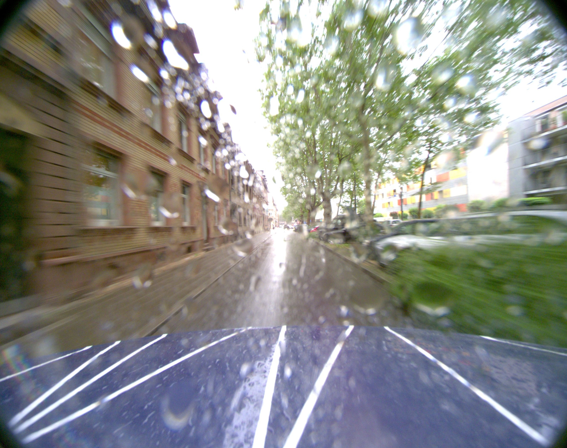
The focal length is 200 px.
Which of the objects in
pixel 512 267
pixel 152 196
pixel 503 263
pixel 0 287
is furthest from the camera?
pixel 152 196

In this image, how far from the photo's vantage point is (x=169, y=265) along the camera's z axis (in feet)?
25.1

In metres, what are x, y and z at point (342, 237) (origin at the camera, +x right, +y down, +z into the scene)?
(3.76, 0.71, 13.06)

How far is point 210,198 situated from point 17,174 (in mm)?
8642

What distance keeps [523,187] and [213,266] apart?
32226mm

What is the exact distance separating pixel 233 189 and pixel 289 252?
920 cm

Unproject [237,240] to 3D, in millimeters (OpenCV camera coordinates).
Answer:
(-4519, 1353, 19094)

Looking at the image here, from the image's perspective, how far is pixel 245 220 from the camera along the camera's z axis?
76.5 feet

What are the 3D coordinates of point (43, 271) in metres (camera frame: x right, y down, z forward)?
(-4.35, 0.82, 3.58)

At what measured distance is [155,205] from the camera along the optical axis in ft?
24.8

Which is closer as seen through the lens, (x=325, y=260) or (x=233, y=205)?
(x=325, y=260)

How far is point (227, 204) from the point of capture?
16.1 metres

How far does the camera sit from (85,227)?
14.7 feet

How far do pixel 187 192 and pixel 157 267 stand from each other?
13.6 feet

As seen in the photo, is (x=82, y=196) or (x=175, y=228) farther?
(x=175, y=228)

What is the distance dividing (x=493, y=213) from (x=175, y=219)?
31731 mm

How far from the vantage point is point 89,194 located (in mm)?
4982

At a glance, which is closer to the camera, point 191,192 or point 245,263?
point 245,263

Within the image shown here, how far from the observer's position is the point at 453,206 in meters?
27.8

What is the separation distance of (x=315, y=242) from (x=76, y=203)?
1345 cm

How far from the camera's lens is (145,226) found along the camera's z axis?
6.43m

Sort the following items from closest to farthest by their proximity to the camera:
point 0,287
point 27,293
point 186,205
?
point 0,287, point 27,293, point 186,205

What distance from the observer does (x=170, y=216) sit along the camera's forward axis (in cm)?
788
